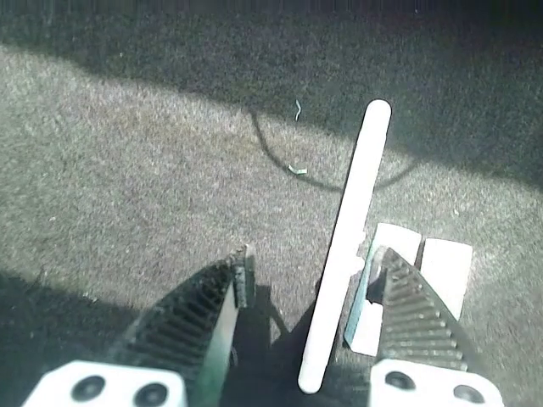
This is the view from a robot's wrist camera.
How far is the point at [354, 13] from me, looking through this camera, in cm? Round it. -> The point at [354, 13] sits about 18 centimeters away.
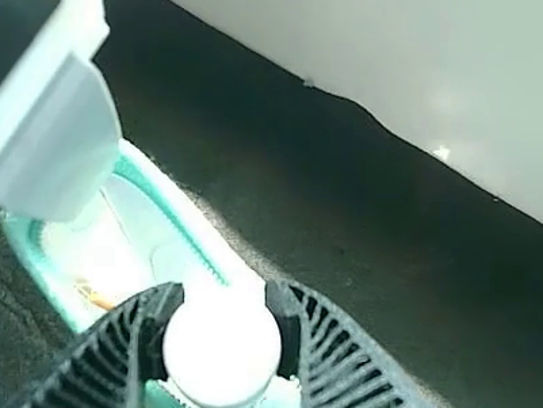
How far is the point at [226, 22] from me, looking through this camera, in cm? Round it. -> The point at [226, 22] sits about 54 centimeters away.
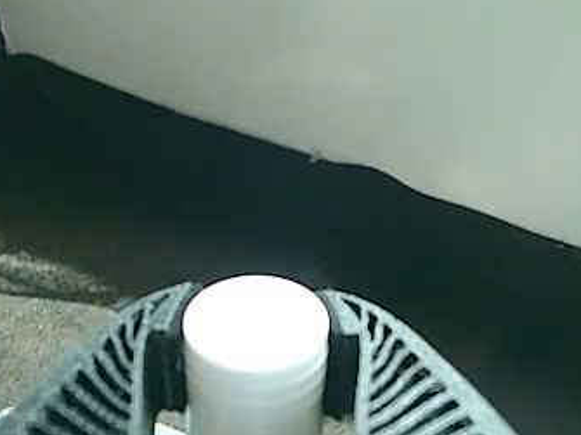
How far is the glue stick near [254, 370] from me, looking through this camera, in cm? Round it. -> The glue stick near [254, 370] sits about 11 centimeters away.
